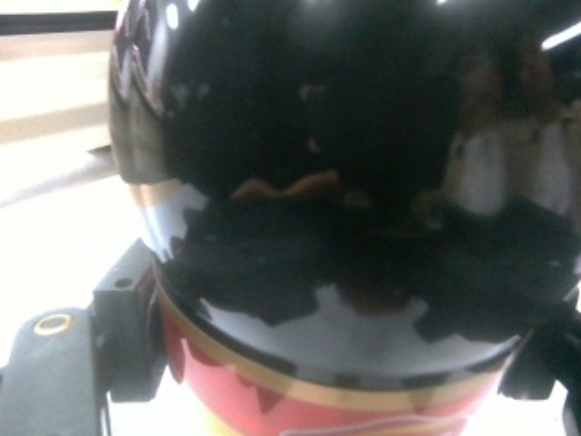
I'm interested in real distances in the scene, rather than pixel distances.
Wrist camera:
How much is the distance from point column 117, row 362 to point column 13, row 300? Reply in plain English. Straight-line distance, point column 117, row 362 to point column 13, row 300: 19.0 cm.
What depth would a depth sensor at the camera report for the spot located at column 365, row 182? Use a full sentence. Along the camera's viewing axis, the spot located at column 365, row 182 is 4.2 cm out.
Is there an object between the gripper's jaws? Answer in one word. Yes
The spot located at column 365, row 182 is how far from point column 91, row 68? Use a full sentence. The estimated distance from the spot located at column 365, row 182 to point column 91, row 68 is 144.9 cm.
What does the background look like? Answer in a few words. Bright, whitish and blurry
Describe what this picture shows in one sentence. A close-up of a shiny, rounded black object with a gold band and a red lower part, with black gripper jaws on either side of it.
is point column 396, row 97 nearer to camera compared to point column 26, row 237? yes
